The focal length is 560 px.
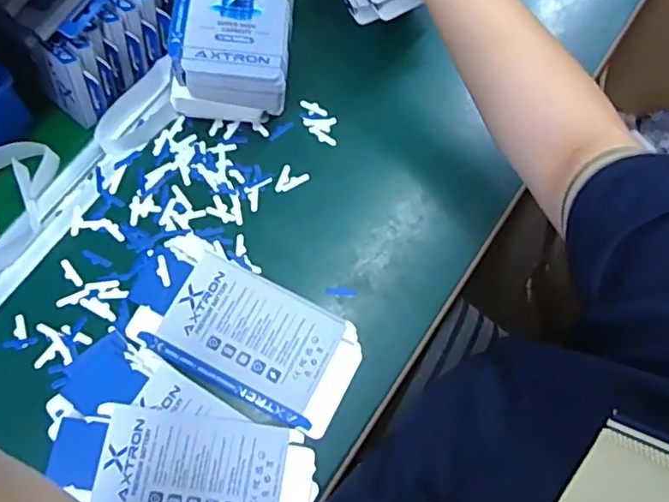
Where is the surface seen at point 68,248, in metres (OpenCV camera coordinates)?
(-0.221, -0.002, 0.468)

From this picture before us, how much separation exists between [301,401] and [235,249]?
0.14m

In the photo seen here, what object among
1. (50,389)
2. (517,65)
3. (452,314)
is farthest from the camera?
(452,314)

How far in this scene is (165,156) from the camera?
0.50m

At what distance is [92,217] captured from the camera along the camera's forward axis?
0.48 m

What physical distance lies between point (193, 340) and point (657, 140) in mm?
1142

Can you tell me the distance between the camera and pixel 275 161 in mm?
501

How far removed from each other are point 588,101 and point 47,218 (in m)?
0.44

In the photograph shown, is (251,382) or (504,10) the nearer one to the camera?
(504,10)

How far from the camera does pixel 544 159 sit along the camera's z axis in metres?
0.40

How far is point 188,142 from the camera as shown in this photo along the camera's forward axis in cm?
50.2

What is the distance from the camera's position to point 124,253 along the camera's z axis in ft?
1.54

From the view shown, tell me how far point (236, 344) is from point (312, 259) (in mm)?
96

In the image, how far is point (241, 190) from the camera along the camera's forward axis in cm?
49.0

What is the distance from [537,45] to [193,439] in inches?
15.00

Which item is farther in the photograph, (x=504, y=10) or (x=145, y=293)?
(x=145, y=293)

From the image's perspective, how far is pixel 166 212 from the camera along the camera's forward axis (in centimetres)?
48.1

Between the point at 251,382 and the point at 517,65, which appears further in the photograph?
the point at 251,382

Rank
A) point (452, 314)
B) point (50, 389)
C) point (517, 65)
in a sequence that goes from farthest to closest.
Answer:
point (452, 314) > point (50, 389) > point (517, 65)

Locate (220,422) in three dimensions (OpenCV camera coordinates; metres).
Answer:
(-0.086, 0.131, 0.424)

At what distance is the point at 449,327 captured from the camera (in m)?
0.56

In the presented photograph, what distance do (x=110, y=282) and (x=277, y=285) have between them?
0.14 metres

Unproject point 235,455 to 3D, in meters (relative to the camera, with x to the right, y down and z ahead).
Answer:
(-0.074, 0.153, 0.418)
